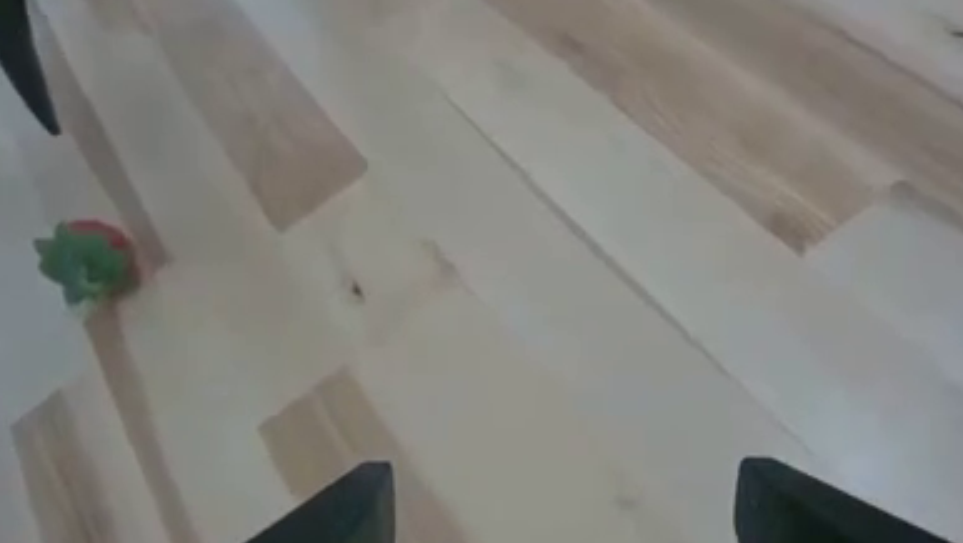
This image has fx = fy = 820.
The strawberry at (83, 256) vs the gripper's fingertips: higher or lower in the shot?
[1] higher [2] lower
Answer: [1]
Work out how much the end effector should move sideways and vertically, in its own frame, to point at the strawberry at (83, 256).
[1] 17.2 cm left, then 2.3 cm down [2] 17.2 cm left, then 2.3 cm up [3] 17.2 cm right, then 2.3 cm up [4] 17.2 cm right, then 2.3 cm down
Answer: [1]
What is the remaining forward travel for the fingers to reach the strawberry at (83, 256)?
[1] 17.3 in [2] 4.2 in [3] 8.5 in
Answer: [3]
